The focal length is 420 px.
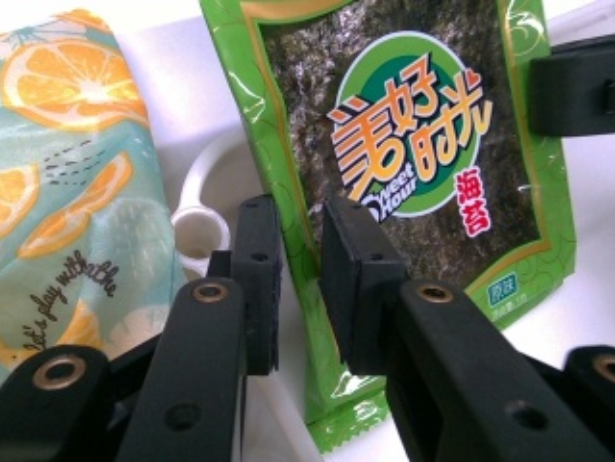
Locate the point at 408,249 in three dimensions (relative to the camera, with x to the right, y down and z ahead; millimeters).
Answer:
(27, 5, 116)

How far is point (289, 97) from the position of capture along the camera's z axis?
0.344 ft

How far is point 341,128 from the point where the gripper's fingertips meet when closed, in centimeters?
3.1

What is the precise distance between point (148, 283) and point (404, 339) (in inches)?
2.19

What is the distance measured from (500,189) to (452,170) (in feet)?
0.067

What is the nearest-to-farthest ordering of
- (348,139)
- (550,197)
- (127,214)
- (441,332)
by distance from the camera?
(441,332) → (127,214) → (348,139) → (550,197)

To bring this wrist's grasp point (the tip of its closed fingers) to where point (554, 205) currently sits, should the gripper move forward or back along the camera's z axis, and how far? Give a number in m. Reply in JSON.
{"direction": "forward", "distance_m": 0.036}

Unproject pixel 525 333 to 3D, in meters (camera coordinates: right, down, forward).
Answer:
(0.081, 0.038, 0.161)

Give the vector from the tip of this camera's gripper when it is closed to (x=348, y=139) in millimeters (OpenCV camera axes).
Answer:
(10, -27, 2)

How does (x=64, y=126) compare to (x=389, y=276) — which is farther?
(x=64, y=126)

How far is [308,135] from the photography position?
108 millimetres

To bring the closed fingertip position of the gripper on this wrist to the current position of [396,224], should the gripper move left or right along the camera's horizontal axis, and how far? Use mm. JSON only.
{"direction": "right", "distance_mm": 24}

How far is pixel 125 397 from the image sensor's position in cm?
6.6

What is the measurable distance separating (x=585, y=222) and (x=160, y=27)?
7.96 inches

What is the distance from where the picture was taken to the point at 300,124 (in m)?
0.108

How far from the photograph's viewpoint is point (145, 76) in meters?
0.160

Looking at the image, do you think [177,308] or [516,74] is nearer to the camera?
[177,308]

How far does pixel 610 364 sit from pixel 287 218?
2.46 inches

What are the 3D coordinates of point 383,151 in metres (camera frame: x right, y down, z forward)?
(0.021, -0.022, 0.118)

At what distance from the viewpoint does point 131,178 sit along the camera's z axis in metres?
0.098

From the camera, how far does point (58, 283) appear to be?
0.090 metres

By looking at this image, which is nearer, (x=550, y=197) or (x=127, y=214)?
(x=127, y=214)

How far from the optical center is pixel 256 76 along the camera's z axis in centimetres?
10.1

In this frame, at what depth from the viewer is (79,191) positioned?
0.101 m

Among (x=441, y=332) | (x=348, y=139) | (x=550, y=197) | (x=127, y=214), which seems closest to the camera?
(x=441, y=332)

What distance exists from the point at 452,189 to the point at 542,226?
41 millimetres

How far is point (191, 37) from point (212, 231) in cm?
11.0
